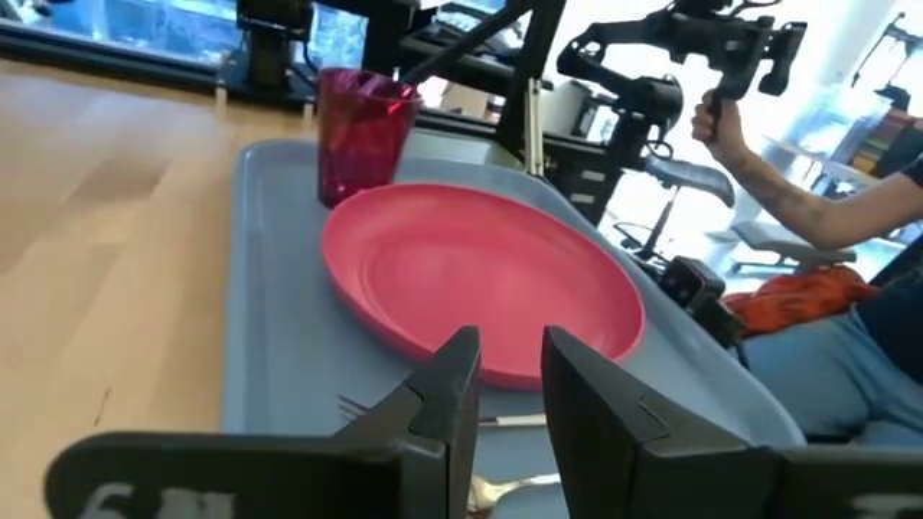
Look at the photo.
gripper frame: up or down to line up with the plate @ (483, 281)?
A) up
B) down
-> B) down
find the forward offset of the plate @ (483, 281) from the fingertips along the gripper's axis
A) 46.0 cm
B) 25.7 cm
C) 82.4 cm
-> B) 25.7 cm
